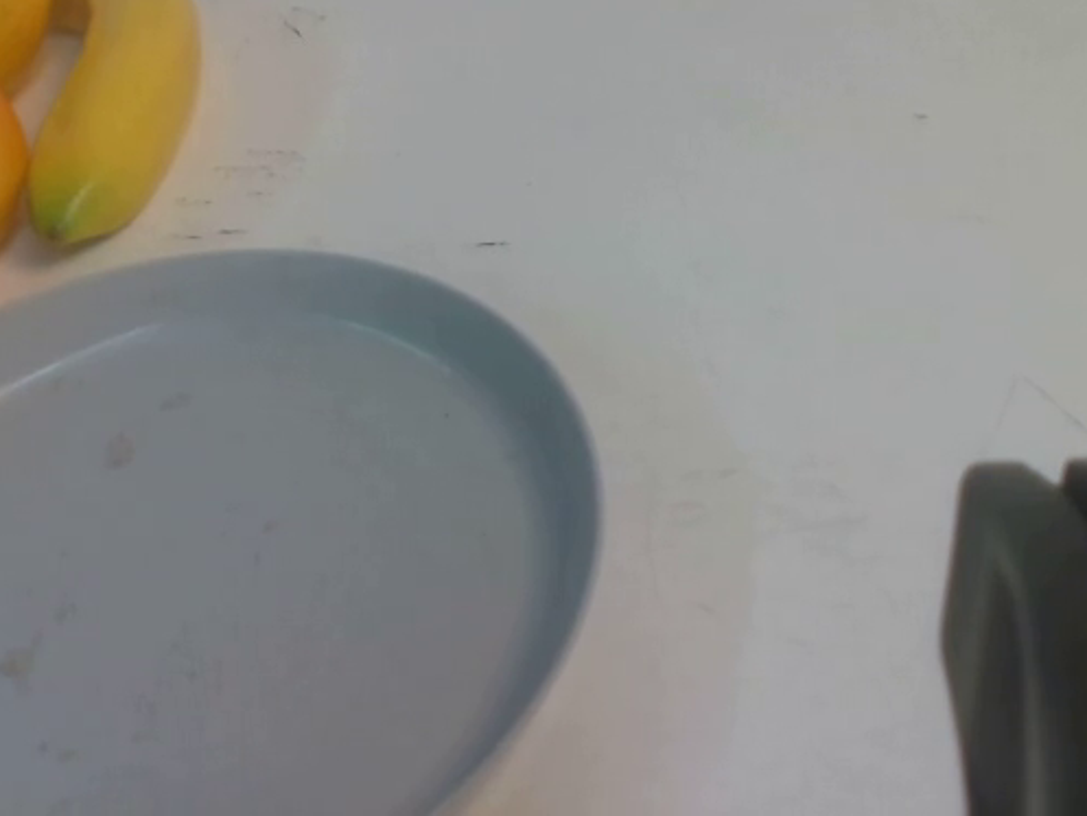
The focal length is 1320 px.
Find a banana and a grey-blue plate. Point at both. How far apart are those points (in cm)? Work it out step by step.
Banana: pixel (110, 136), depth ~ 35.8 cm
Grey-blue plate: pixel (228, 532), depth ~ 28.2 cm
Difference in the image plane ~ 10.7 cm
Depth difference = 35.8 - 28.2 = 7.6 cm
Total distance = sqrt(difference in the image plane**2 + depth difference**2) = sqrt(10.7**2 + 7.6**2) = 13.1 cm
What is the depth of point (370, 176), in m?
0.378
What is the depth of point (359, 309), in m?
0.323
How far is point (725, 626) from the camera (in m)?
0.256
